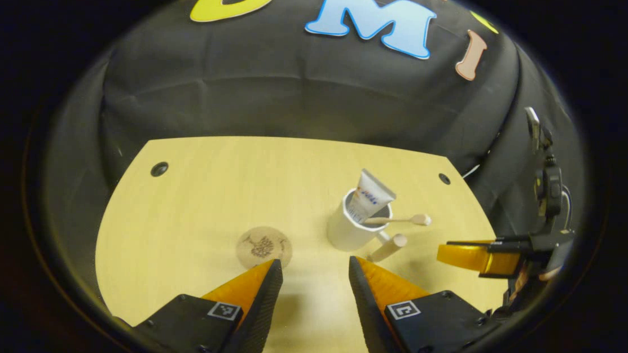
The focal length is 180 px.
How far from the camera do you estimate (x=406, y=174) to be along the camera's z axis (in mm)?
525

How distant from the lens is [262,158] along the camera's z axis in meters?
0.483

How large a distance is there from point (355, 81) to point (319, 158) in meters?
0.300

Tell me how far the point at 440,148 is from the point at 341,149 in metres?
0.541

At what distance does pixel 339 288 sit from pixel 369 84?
615 mm

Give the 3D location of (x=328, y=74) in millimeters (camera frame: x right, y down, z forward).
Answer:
(44, -346, 456)

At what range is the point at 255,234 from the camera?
316 mm

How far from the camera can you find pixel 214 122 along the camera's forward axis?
1.700 ft

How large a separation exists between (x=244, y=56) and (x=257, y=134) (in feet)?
1.000

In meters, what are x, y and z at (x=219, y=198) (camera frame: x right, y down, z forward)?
(-0.209, 0.053, 0.357)

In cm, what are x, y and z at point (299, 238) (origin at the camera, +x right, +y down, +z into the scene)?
(-2.8, 13.6, 33.0)

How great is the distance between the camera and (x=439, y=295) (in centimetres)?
5.9

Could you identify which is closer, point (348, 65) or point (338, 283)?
point (338, 283)

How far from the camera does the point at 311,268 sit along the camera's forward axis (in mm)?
288

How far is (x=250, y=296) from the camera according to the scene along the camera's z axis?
0.260 feet

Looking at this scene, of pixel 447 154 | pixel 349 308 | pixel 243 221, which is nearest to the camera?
pixel 349 308

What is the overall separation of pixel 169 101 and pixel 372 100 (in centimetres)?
68.7

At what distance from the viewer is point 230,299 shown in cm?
7.4

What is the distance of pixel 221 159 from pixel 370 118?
50.1 cm

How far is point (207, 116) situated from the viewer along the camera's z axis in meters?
0.497

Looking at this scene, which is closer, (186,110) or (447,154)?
(186,110)

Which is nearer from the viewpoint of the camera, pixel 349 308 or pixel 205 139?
pixel 349 308

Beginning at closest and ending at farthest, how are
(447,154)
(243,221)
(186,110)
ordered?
(243,221) < (186,110) < (447,154)
